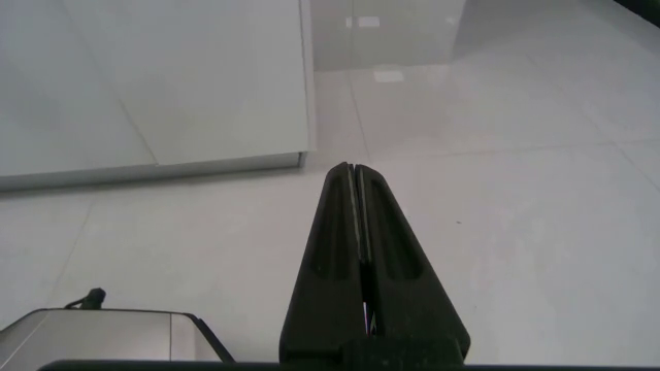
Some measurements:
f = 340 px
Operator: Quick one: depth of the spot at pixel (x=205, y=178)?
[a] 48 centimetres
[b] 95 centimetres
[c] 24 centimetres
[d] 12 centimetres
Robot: b
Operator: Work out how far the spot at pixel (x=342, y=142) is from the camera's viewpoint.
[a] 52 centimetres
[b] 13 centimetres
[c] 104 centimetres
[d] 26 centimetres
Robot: c
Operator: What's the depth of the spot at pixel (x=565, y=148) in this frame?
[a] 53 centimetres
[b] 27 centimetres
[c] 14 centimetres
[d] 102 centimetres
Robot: d
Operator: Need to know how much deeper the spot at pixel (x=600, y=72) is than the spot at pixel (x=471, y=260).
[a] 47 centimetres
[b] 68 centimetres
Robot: a
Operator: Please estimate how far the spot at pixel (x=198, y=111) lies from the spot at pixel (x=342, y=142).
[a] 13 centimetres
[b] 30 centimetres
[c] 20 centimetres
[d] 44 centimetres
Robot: d
